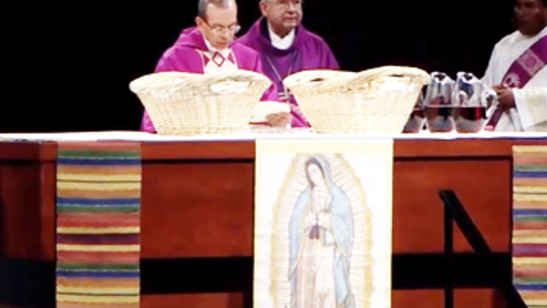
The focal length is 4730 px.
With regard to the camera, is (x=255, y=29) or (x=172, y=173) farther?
(x=255, y=29)

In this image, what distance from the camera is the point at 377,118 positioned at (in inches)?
653

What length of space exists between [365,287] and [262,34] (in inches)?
160

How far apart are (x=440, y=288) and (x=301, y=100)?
0.86 meters

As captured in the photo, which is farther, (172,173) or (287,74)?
(287,74)

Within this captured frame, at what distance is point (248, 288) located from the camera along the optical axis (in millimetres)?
16221

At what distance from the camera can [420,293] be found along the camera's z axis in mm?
16446

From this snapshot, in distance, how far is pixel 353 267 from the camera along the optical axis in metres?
16.1

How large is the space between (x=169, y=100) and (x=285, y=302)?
86 centimetres

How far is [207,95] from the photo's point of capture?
53.8 ft

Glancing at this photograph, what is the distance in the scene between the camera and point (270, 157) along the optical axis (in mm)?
16032

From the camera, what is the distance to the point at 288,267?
16.1 m

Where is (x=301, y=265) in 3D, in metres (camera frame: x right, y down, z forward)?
(0.09, 0.38, 16.08)

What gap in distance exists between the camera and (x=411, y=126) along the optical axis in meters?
17.2

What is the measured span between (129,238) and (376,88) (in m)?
1.24

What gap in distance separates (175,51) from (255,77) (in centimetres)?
189

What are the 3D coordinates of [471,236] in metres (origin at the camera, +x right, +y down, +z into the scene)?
(0.56, 0.24, 13.48)

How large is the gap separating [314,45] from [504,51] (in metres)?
0.82

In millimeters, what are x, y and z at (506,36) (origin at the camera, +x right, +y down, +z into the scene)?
(1035, -524, 21027)

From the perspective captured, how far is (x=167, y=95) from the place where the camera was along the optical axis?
1640cm
